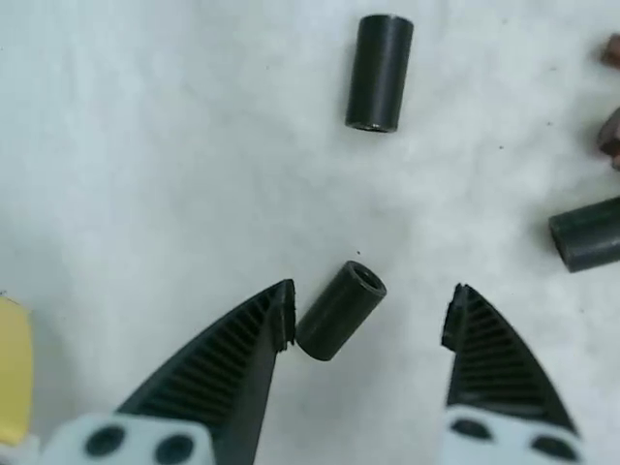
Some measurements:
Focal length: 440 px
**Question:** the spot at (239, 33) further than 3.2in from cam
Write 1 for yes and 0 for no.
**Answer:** 1

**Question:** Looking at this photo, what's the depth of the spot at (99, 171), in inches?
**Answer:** It's roughly 7.7in from the lens.

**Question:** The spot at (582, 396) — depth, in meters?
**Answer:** Depth: 0.145m.

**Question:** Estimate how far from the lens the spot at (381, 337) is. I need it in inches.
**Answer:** Somewhere near 6.5in.

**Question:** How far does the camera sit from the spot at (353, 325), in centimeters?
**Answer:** I'd estimate 16.0cm.

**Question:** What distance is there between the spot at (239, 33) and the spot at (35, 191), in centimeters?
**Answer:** roughly 12.6cm

